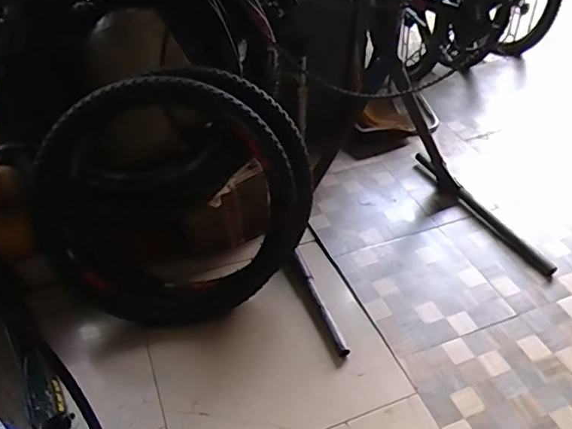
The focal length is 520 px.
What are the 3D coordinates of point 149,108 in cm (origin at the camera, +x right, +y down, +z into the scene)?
(-32.3, -25.0, 122.6)

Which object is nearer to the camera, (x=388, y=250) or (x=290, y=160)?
(x=290, y=160)

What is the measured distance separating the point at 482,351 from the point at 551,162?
1115 mm

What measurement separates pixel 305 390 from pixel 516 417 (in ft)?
1.686

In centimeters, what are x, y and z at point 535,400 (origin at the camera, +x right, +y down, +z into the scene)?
(62.1, 46.3, 129.0)

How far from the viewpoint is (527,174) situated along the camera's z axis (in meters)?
2.060

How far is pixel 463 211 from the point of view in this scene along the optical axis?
5.959 feet

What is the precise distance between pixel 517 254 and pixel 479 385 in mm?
521

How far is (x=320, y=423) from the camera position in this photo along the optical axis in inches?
49.21

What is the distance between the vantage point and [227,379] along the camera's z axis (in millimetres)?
1346

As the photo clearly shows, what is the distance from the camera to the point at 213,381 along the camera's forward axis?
1346mm

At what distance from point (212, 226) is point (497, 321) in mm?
859

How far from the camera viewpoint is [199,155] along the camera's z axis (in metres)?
1.411

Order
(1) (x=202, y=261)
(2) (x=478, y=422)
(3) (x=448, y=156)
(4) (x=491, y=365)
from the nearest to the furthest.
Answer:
(2) (x=478, y=422), (4) (x=491, y=365), (1) (x=202, y=261), (3) (x=448, y=156)

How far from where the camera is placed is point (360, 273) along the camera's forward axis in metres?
1.606

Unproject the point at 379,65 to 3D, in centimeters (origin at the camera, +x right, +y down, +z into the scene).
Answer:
(38.9, -61.7, 215.1)

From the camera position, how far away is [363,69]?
2.159m

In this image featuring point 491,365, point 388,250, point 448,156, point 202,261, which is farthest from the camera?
point 448,156

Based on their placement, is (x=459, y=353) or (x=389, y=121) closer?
(x=459, y=353)

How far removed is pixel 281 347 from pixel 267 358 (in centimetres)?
4.9

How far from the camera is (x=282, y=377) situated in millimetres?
1343

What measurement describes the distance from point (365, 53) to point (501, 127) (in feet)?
2.389
